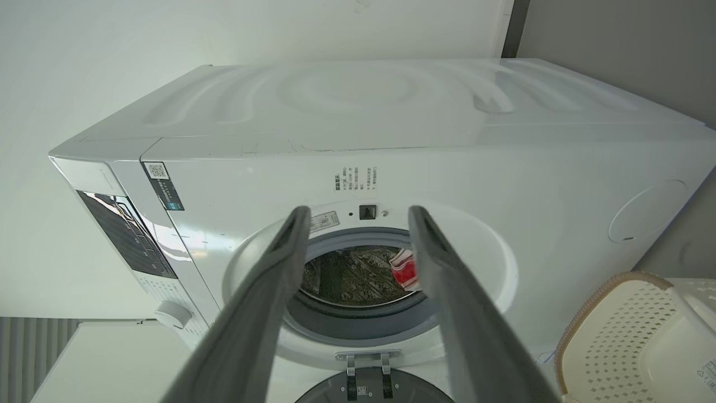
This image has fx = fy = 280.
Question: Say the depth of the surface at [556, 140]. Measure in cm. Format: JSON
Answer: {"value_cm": 30.5}

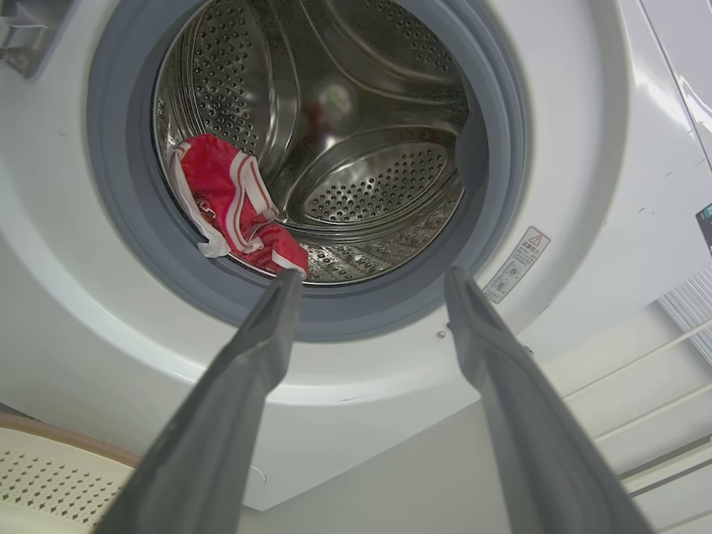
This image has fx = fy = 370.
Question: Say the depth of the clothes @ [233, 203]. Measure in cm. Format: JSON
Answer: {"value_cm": 43.5}

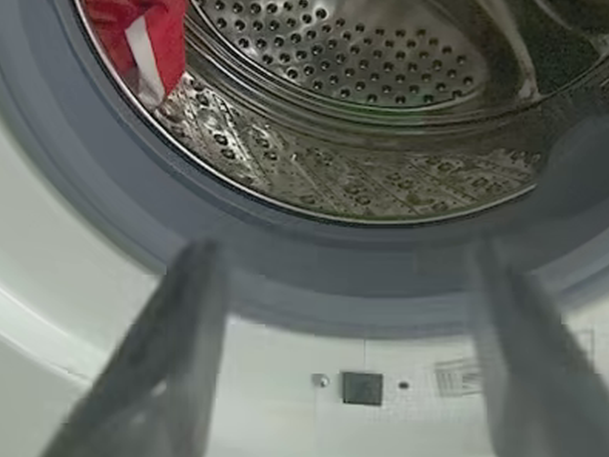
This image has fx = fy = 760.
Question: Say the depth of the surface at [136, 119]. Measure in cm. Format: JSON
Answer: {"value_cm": 42.5}

